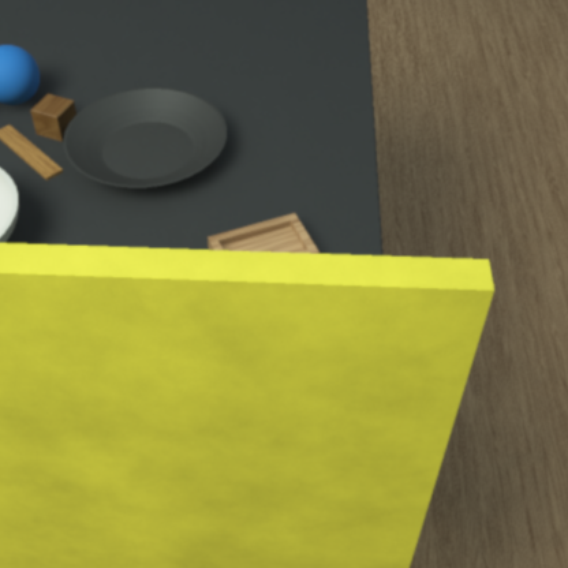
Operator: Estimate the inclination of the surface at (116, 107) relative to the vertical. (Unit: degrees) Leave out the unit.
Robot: 57
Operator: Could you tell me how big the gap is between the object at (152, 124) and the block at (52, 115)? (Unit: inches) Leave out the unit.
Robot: 0.3
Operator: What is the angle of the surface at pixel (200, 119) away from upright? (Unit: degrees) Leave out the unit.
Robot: 58
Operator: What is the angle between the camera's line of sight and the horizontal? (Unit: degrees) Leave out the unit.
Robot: 47
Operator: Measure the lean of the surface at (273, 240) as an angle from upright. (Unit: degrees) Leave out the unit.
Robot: 90
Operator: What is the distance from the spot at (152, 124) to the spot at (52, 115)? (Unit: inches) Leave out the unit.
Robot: 4.3
